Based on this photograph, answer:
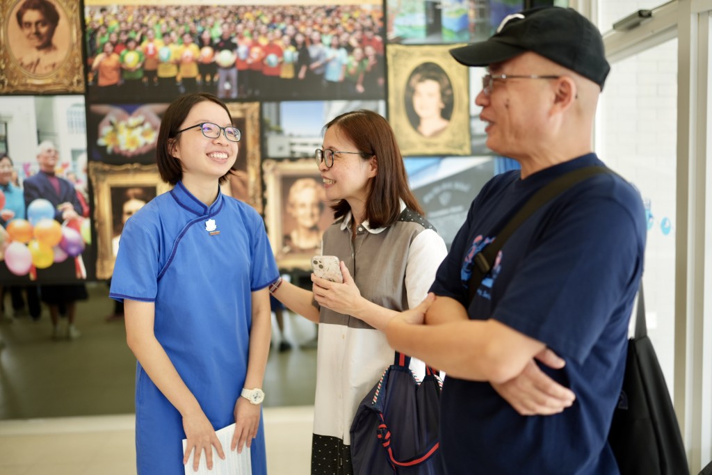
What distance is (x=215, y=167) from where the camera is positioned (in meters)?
2.03

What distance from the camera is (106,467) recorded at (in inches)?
142

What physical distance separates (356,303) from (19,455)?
3.20 m

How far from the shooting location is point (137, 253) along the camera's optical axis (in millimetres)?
1844

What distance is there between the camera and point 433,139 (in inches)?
173

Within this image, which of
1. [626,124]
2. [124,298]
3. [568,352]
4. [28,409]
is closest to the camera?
[568,352]

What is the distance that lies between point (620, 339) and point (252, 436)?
1403mm

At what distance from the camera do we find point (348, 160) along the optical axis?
2047 millimetres

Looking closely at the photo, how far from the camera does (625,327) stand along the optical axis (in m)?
1.21

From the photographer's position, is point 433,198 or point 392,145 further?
point 433,198

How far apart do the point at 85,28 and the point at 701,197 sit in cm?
410

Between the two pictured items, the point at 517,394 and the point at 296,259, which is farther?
the point at 296,259

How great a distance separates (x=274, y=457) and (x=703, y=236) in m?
2.77

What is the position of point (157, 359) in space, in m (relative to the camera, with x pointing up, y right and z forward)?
(-0.40, -0.65, 1.87)

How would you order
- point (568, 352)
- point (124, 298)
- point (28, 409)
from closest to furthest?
point (568, 352), point (124, 298), point (28, 409)

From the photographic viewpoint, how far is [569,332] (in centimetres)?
105

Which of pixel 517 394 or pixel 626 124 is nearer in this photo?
pixel 517 394

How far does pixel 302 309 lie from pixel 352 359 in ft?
1.46

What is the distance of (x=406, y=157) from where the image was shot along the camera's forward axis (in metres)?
4.41

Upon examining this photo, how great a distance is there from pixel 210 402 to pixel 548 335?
1.33 metres

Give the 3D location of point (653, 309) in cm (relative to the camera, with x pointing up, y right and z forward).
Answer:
(-41, 168, 321)

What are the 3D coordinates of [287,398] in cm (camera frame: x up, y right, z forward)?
(-125, -53, 440)

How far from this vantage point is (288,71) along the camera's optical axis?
4.27 meters
